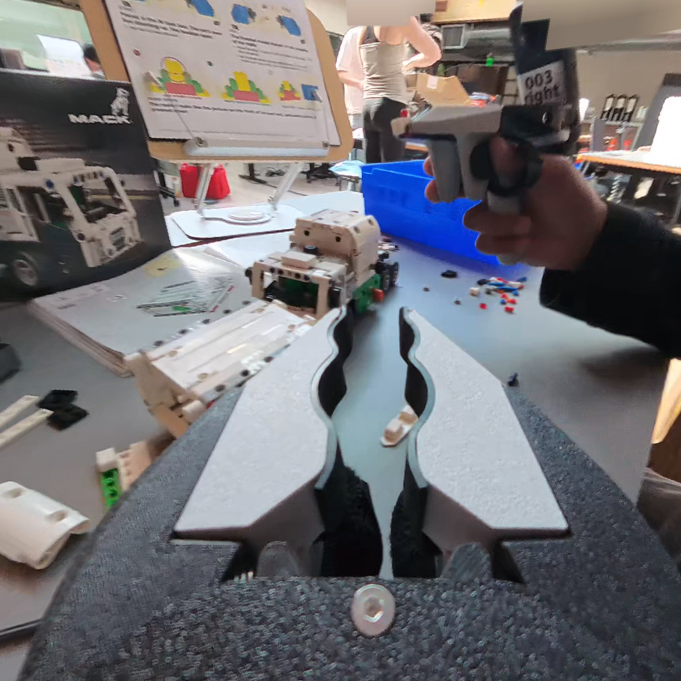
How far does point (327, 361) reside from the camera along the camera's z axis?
0.347 ft

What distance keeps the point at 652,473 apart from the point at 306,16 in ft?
2.728

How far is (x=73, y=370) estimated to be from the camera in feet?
1.022

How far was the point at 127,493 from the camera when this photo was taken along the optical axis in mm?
73

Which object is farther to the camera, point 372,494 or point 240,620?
point 372,494

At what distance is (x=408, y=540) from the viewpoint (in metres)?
0.185

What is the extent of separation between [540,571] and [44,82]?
1.644ft

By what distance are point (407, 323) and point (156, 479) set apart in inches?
3.29

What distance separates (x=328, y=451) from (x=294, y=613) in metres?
0.032

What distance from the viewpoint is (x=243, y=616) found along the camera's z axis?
49 millimetres

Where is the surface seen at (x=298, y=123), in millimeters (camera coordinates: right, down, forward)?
(-61, -333, 593)

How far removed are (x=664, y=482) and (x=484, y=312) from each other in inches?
11.83

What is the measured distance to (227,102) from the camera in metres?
0.543

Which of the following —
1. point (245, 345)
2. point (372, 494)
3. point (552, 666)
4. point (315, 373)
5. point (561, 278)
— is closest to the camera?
point (552, 666)

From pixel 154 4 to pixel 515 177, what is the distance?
528 millimetres

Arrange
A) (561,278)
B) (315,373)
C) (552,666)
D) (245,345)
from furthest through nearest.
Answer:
(561,278), (245,345), (315,373), (552,666)

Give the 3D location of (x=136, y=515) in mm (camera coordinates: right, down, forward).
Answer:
(-36, 31, 68)

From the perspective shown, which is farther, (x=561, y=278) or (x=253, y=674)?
(x=561, y=278)

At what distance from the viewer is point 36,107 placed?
1.205ft

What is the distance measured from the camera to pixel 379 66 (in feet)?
7.653

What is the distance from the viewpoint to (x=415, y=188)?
1.898 feet

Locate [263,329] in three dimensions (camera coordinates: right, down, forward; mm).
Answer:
(-49, -7, 248)
